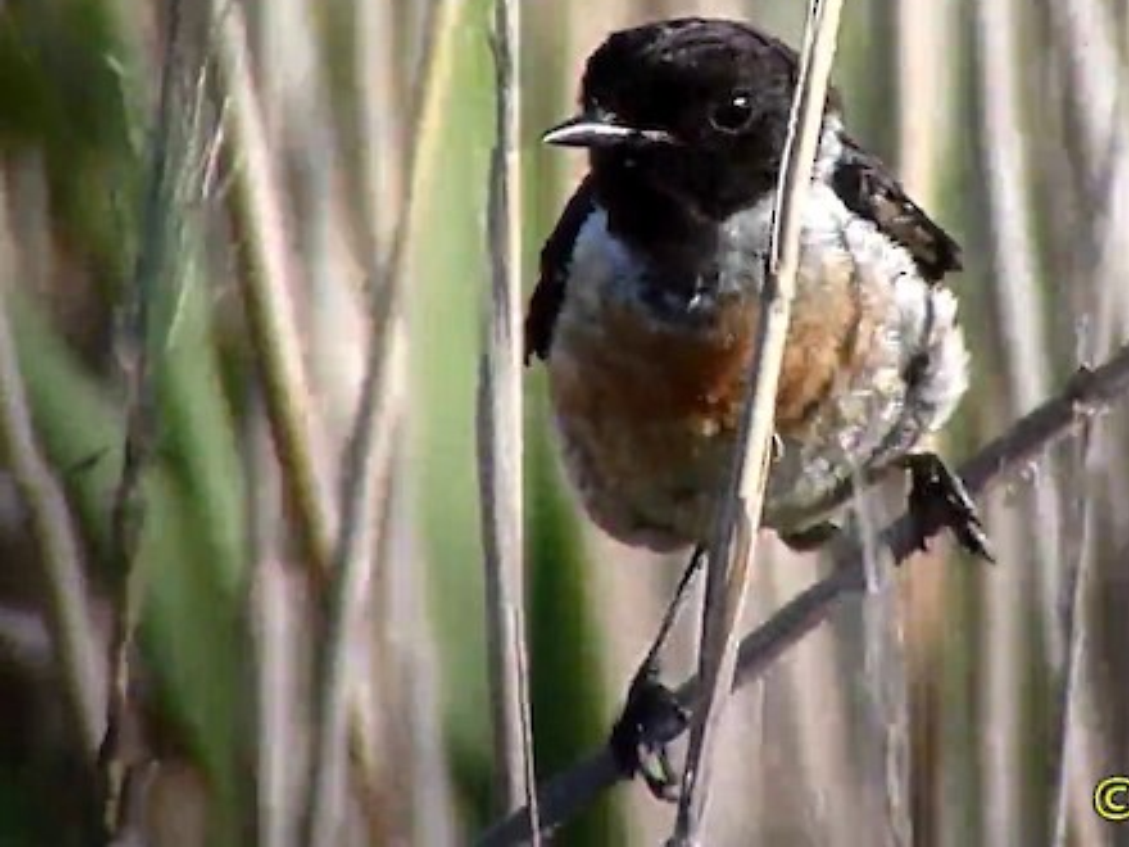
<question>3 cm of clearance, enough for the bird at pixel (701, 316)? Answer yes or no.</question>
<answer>No</answer>
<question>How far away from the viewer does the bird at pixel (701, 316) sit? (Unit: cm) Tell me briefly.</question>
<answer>About 40.6 cm from the camera.</answer>
